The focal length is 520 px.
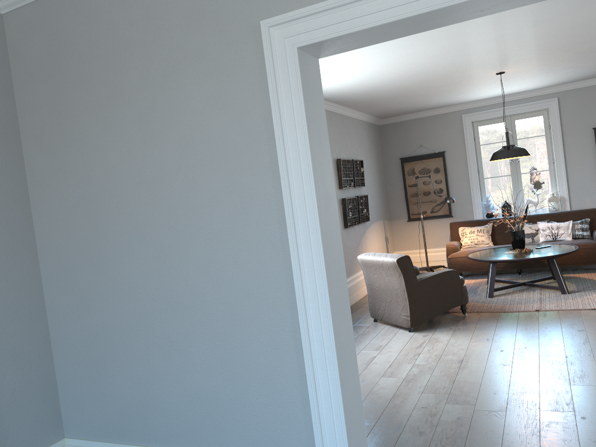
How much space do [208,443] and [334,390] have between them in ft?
2.40

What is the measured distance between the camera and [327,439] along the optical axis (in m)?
2.12

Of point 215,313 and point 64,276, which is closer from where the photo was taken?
point 215,313

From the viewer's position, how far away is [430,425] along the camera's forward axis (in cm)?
316

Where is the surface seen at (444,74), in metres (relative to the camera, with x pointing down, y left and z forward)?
(-1.72, -1.73, 6.09)

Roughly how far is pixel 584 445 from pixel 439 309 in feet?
8.72

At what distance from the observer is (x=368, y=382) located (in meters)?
4.03

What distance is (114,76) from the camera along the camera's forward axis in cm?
246

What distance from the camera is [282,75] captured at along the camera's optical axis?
207 centimetres

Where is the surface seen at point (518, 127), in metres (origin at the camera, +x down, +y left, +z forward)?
(-1.51, -3.57, 8.36)

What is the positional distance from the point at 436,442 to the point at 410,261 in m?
2.47

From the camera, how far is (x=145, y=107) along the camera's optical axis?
240 cm

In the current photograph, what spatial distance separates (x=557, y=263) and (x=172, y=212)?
517 centimetres

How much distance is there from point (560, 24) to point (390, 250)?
200 inches

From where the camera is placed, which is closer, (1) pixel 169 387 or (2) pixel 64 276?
(1) pixel 169 387

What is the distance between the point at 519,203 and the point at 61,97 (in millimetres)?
7561

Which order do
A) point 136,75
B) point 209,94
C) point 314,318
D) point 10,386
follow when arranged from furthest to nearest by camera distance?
1. point 10,386
2. point 136,75
3. point 209,94
4. point 314,318

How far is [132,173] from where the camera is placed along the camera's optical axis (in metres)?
2.46

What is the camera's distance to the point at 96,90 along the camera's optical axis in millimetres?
2511

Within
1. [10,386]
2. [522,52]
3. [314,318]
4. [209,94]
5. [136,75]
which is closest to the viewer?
[314,318]

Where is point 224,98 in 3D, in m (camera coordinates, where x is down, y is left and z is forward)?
(-0.52, 0.32, 2.21)

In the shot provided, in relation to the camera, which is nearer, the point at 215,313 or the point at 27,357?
the point at 215,313

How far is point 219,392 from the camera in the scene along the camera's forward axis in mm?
2356
